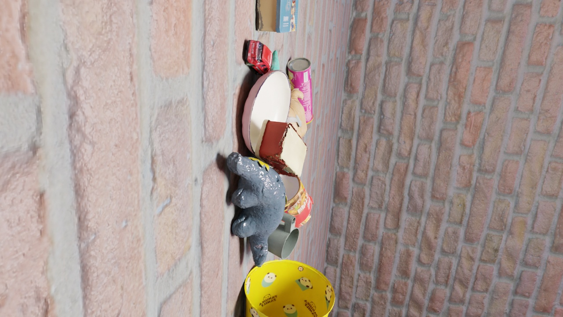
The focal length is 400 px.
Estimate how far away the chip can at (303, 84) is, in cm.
124.3
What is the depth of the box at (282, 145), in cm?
89.5
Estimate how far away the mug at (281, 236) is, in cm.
98.9
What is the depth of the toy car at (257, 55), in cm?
84.8
